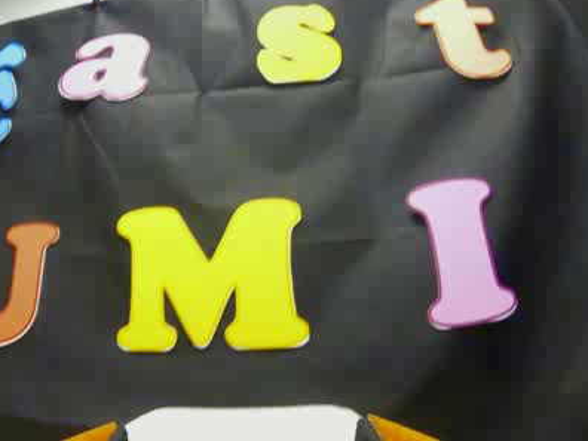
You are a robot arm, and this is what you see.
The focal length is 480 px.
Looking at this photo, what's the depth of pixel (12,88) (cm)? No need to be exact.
About 91 centimetres

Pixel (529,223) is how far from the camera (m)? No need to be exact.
About 0.74 metres

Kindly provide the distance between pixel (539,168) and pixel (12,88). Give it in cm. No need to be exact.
About 111 centimetres

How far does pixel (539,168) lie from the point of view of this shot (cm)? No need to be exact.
About 76 centimetres

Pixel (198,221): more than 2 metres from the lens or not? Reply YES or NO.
NO

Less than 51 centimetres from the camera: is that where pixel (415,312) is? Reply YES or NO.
NO

